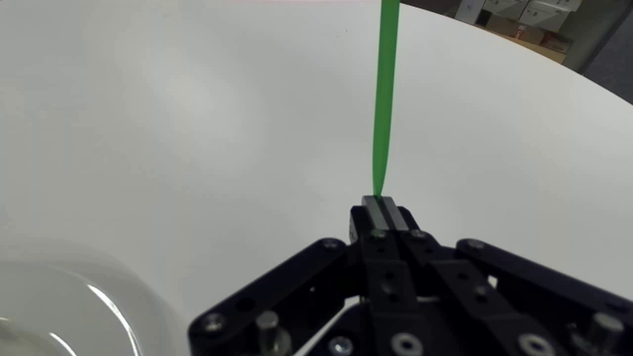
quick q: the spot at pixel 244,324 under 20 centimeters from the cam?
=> Yes
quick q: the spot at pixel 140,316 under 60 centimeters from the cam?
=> Yes
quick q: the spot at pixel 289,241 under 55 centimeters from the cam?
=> Yes
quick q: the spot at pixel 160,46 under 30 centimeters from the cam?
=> No
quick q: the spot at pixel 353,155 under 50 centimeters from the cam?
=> Yes
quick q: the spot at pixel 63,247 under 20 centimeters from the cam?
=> No
